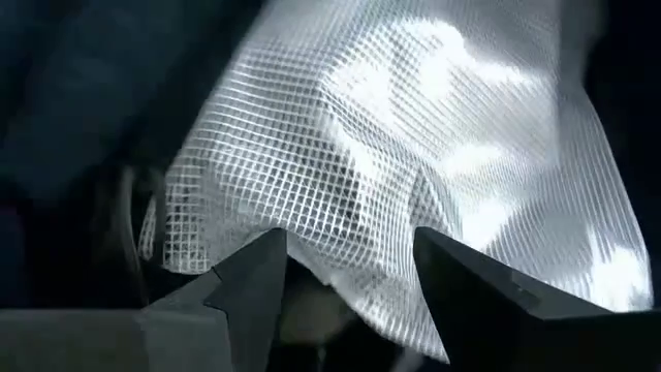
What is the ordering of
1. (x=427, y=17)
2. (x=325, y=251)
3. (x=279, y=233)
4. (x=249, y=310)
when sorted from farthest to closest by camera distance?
(x=427, y=17), (x=325, y=251), (x=279, y=233), (x=249, y=310)

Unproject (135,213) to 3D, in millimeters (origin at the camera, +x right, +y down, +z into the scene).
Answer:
(-71, 10, 123)

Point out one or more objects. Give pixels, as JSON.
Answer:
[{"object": "silvery mesh pouch", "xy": [413, 166]}]

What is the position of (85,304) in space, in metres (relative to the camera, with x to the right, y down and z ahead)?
(-0.084, 0.041, 0.114)

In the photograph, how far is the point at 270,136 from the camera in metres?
0.124

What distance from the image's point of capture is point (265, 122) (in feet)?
0.410

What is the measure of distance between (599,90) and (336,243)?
19.2 cm

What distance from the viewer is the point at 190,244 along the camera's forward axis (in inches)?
4.69

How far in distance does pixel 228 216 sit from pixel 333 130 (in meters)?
0.048

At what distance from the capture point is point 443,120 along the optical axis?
0.525ft

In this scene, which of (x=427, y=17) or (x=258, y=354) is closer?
(x=258, y=354)

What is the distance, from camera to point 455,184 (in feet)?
0.526

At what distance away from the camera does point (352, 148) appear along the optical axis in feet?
0.409

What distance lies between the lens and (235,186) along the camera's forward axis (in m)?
0.118

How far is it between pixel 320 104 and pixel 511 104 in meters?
0.121

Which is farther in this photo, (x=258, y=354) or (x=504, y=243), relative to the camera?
(x=504, y=243)

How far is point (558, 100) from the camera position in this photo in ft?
0.636

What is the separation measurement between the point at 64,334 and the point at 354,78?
0.123 meters
